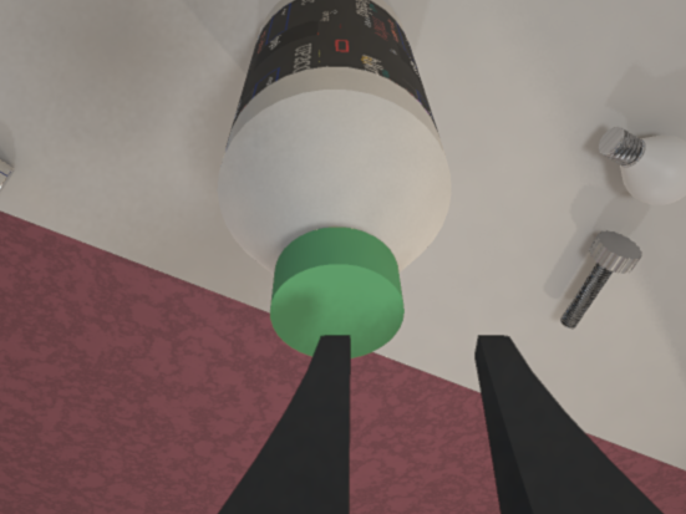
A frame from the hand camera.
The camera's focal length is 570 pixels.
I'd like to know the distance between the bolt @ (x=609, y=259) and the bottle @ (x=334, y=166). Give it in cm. 21
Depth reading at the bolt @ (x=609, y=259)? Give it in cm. 29
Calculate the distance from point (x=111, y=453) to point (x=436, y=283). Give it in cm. 178
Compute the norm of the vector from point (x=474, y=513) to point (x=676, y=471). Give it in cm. 72
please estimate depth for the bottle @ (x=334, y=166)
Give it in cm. 14
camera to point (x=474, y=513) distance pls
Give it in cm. 212
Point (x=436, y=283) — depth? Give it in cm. 33
